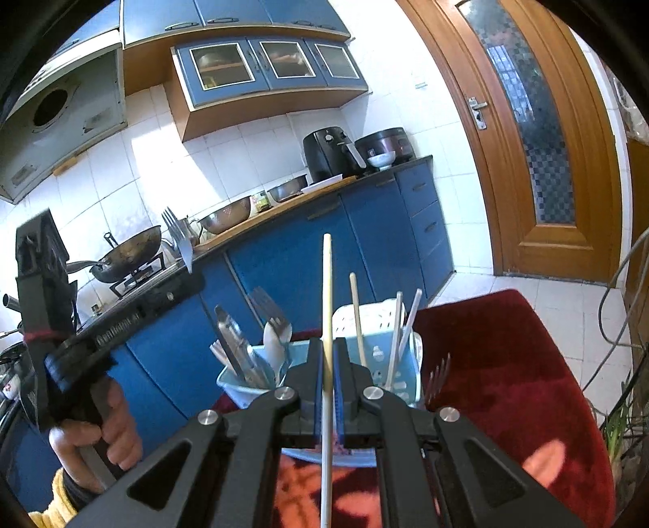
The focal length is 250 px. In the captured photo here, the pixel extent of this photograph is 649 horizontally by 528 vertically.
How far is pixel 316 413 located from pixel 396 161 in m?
1.320

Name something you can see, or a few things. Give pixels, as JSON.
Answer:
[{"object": "chopstick", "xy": [327, 284]}]

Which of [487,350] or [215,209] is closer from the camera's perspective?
[487,350]

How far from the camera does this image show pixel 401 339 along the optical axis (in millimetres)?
196

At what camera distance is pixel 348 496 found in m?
0.184

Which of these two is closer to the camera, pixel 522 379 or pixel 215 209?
pixel 522 379

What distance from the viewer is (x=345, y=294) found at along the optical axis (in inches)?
36.91

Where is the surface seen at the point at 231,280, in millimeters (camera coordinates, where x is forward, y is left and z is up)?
(670, 266, 7)

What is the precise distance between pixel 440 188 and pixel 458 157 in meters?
0.240

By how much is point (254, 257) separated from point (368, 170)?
750 millimetres

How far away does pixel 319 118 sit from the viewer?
137.0 centimetres

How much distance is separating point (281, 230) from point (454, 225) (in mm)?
1141

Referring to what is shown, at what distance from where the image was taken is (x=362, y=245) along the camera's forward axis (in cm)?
96.9

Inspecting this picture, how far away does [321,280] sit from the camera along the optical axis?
2.829 feet

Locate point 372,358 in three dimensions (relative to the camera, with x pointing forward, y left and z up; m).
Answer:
(0.219, -0.044, -0.069)

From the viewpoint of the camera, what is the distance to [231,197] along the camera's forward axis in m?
1.115

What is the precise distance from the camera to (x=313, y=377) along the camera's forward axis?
8.9 cm

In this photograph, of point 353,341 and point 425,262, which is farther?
point 425,262
